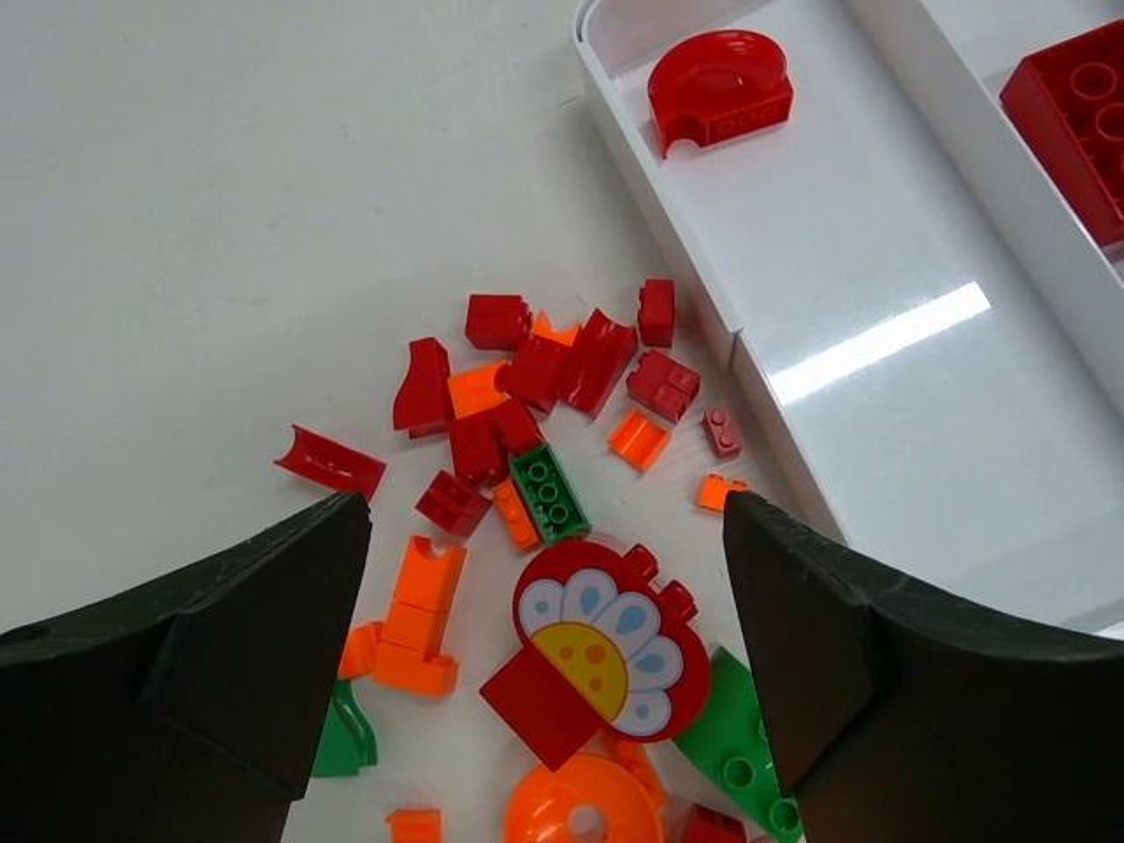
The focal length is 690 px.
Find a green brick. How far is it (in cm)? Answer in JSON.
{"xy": [548, 496], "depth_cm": 23.7}
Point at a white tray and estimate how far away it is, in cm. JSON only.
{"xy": [938, 422], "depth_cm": 22.2}
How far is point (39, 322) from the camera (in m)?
0.296
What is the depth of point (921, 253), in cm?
23.4
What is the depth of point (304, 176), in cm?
29.1
